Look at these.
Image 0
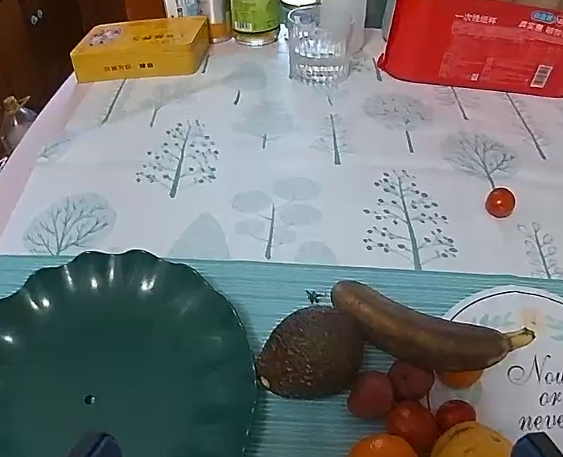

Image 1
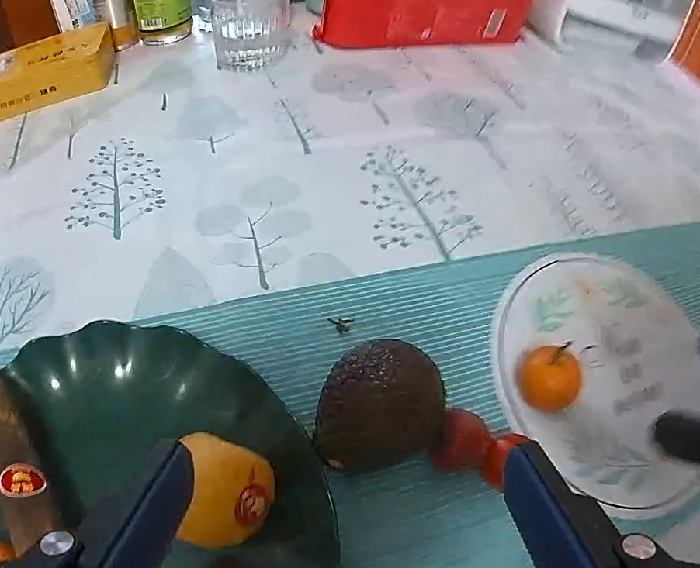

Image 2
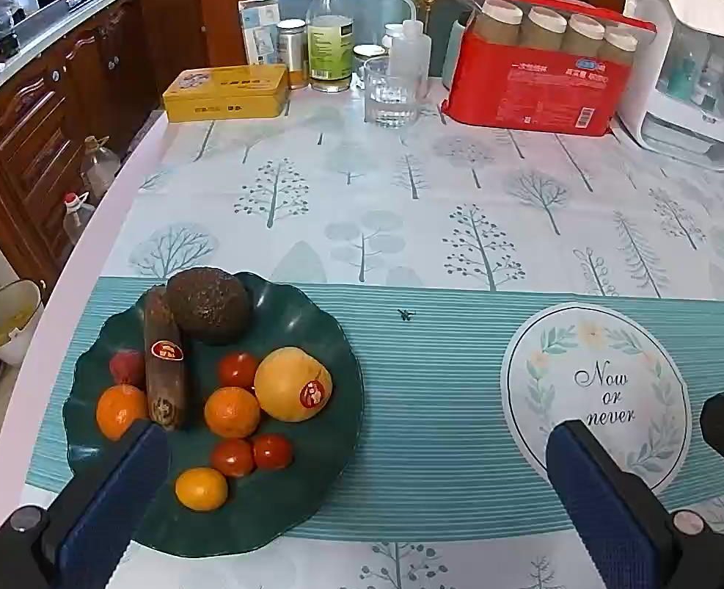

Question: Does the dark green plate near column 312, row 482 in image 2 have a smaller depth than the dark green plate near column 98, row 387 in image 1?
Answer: No.

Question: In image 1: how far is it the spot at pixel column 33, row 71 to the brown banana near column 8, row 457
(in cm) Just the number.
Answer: 42.0

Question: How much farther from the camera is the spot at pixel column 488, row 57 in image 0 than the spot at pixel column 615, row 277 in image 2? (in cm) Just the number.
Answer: 11.9

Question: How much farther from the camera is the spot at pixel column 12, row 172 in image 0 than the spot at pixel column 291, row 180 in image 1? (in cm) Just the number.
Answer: 14.2

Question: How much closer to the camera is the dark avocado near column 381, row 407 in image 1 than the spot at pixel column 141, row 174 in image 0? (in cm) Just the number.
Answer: 27.9

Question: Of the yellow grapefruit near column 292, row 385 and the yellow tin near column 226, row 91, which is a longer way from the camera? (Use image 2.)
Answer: yellow tin

